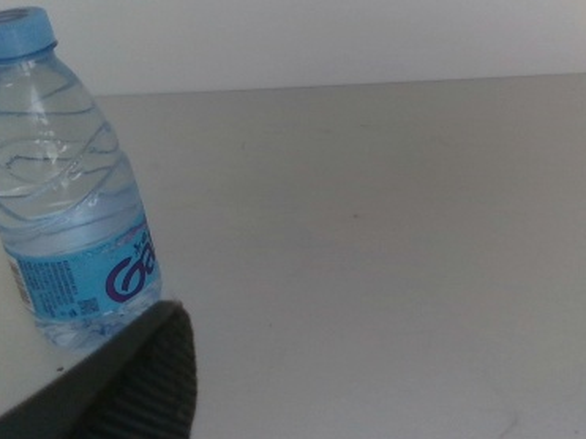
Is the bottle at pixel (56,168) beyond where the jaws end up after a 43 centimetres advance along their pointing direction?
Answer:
no
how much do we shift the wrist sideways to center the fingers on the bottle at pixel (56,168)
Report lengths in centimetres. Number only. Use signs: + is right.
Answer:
-13.7
